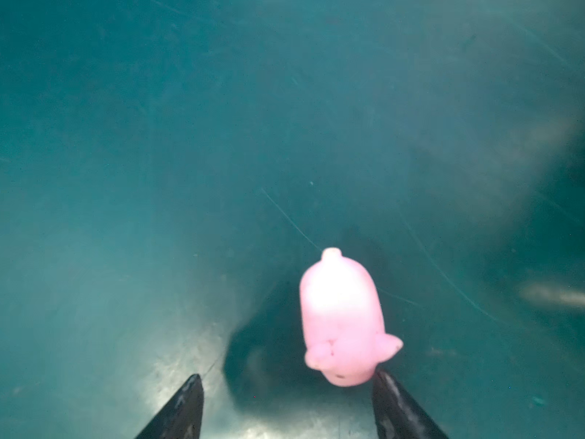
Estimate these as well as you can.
What's the straight-line gap from fingertip to the pink pig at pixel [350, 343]? Reply in plain English.
=> roughly 3.3cm
